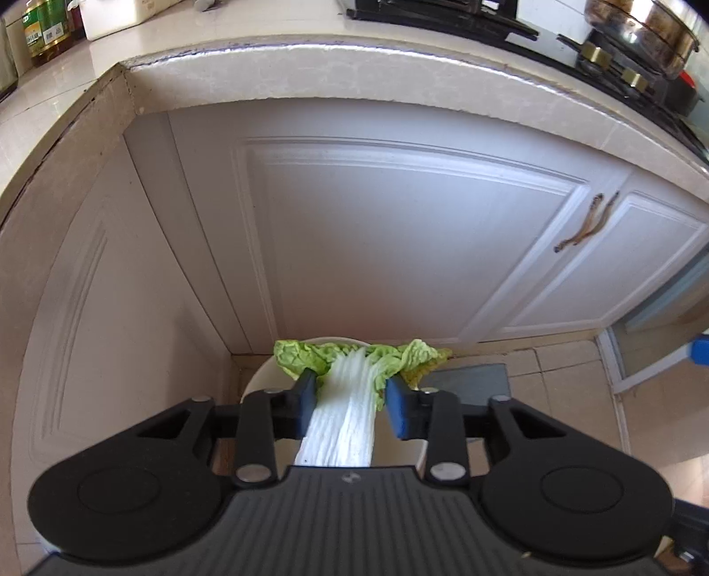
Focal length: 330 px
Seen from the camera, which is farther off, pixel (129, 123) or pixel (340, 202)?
Pixel (340, 202).

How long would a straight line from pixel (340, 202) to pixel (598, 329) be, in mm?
1139 mm.

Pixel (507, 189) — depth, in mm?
369 mm.

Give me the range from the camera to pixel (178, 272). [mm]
461 mm.

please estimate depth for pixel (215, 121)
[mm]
266 mm.

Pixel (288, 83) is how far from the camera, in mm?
202 mm.

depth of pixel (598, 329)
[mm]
984 mm.

